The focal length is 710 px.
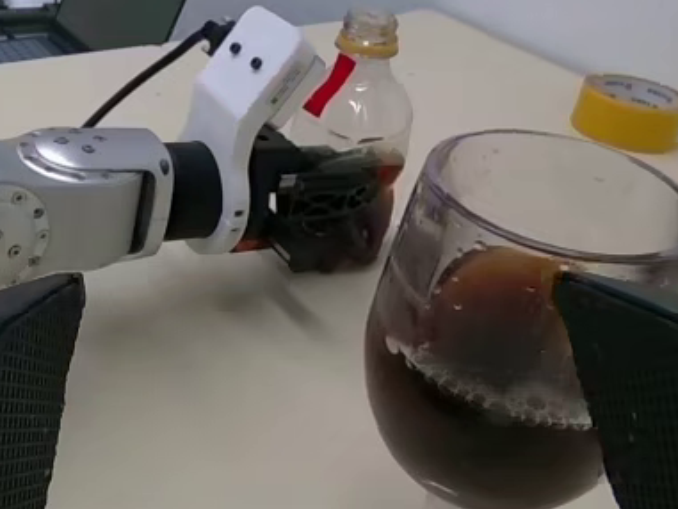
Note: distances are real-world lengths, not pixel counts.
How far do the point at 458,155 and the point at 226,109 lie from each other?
144mm

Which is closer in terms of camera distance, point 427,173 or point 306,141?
point 427,173

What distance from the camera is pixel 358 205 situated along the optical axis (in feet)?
1.296

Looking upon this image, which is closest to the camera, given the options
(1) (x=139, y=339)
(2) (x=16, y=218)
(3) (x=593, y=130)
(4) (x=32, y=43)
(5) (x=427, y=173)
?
(5) (x=427, y=173)

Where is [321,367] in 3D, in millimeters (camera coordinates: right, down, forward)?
(-10, 57, 360)

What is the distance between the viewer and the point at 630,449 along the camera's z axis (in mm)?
90

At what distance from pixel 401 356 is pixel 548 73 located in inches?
26.28

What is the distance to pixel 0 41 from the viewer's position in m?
0.963

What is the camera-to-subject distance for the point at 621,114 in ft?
2.116

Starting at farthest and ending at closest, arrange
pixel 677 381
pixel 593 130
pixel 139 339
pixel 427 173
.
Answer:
pixel 593 130, pixel 139 339, pixel 427 173, pixel 677 381

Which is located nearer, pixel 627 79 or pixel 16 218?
pixel 16 218

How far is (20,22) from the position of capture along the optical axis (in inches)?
38.74

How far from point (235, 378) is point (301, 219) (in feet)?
0.296

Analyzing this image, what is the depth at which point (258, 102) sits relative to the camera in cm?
30.7

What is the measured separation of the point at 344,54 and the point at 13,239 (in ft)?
0.621

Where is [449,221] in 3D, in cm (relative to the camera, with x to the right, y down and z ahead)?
(2.6, -0.8, 17.3)

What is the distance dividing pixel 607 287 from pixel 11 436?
75mm

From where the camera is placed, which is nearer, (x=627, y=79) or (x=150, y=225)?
(x=150, y=225)

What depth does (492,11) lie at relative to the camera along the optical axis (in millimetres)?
842

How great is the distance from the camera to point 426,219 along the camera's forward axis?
0.590 ft

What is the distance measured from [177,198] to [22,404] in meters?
0.245

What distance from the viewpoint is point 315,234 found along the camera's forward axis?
389 millimetres

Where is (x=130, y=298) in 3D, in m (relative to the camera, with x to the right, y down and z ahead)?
(-0.114, 0.024, 0.376)
